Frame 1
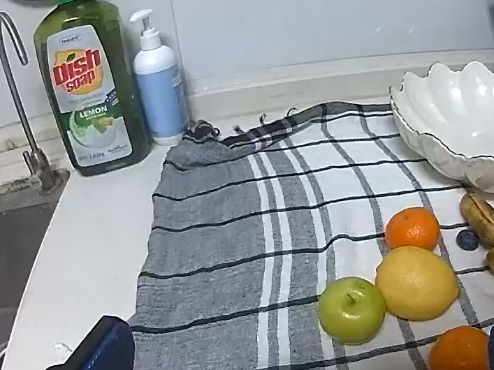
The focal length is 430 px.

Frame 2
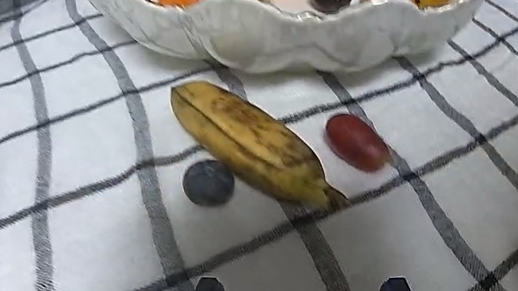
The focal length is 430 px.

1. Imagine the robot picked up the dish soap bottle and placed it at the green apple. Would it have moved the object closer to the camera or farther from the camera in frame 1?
closer
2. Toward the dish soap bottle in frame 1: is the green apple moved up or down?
up
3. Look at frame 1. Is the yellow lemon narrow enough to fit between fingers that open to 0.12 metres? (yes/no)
yes
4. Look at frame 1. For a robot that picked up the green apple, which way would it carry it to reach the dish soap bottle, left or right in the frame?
left
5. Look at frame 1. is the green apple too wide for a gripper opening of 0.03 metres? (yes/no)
yes
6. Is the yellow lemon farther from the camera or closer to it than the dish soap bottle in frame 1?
closer
